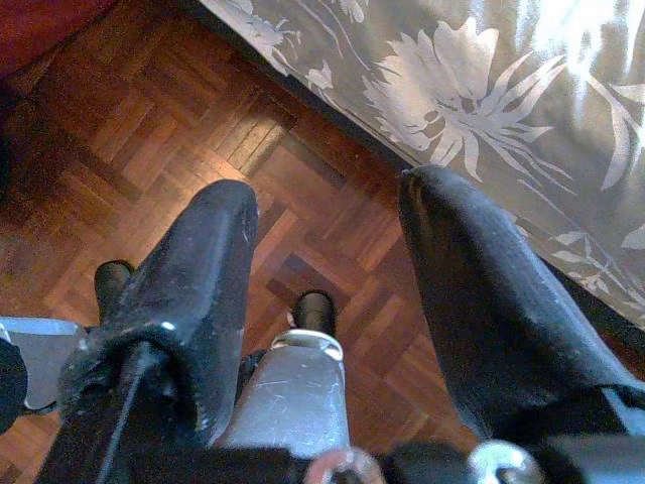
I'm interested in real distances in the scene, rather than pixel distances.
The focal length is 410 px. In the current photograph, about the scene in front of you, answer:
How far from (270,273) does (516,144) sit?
0.44m

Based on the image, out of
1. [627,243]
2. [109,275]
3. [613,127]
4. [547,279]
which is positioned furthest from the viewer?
[109,275]

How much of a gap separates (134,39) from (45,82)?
158 mm

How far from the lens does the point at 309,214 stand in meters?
0.66

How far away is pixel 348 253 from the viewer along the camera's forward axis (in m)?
0.66

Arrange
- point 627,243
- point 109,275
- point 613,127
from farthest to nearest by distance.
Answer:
point 109,275 > point 627,243 > point 613,127

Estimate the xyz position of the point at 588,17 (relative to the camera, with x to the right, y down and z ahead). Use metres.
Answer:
(0.155, -0.128, 0.229)

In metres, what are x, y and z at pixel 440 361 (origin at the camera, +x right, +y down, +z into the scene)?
(0.024, 0.024, 0.078)

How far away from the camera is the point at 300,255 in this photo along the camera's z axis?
2.166ft

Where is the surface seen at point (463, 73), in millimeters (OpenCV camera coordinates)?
(98, -114, 273)

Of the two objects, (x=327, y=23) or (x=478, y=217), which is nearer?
(x=478, y=217)

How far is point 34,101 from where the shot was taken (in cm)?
64.5

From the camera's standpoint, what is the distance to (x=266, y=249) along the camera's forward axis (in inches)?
25.95

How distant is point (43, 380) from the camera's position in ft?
1.13

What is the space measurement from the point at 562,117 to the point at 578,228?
0.418ft

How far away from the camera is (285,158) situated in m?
0.65

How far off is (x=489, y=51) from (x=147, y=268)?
0.26m

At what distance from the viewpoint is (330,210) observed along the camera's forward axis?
0.66 metres

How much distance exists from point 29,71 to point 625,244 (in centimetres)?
82.9

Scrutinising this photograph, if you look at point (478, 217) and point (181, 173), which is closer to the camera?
point (478, 217)

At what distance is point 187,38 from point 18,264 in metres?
0.46

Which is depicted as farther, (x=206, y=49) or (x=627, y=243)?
(x=206, y=49)

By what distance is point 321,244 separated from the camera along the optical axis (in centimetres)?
66.1
